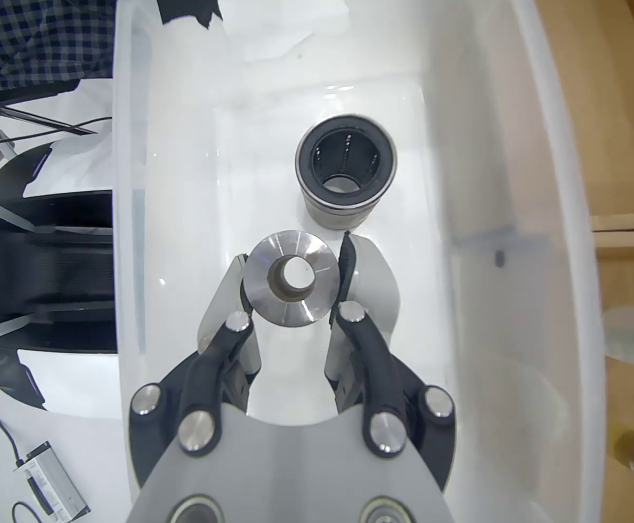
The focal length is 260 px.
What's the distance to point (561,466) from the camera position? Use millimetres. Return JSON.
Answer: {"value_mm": 99}
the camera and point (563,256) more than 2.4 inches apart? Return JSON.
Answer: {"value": true}
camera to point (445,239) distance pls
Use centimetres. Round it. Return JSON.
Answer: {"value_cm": 19}
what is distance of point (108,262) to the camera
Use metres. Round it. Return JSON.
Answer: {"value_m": 0.51}
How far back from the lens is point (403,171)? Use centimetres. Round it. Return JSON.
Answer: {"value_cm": 19}
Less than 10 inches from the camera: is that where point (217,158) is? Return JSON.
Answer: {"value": true}
